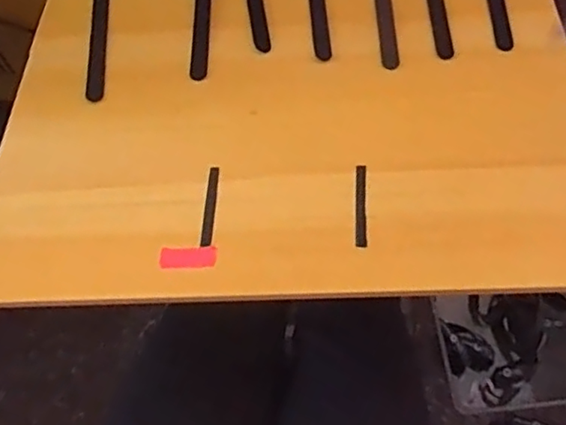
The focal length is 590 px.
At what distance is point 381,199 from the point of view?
54.9 cm

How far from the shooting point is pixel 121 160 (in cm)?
59.0

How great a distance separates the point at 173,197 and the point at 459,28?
364 millimetres

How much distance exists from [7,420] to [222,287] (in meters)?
0.74

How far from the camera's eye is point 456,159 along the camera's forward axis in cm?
56.9

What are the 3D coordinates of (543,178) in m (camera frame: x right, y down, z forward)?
(0.244, -0.032, 0.548)

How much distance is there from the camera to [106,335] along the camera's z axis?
102.6 cm

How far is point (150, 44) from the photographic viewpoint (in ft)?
2.18

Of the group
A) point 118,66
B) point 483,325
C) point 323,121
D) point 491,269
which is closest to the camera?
point 491,269

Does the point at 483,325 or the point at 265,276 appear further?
the point at 483,325

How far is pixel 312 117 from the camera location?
23.52 inches

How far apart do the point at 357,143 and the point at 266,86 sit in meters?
0.12

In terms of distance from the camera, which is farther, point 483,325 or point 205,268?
point 483,325

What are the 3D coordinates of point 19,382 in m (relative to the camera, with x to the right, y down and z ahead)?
(-0.463, 0.298, 1.076)

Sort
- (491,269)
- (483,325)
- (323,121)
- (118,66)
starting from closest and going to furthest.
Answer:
(491,269) < (323,121) < (118,66) < (483,325)

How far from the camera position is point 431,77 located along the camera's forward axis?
0.61m

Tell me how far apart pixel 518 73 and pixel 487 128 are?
2.95 inches

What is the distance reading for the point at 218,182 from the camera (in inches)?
22.35

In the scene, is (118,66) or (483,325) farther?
(483,325)

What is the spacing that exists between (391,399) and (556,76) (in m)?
0.36

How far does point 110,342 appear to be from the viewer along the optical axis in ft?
3.40

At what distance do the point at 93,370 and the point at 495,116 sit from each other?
2.762 ft

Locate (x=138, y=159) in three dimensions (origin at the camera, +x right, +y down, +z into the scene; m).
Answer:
(-0.144, -0.053, 0.589)
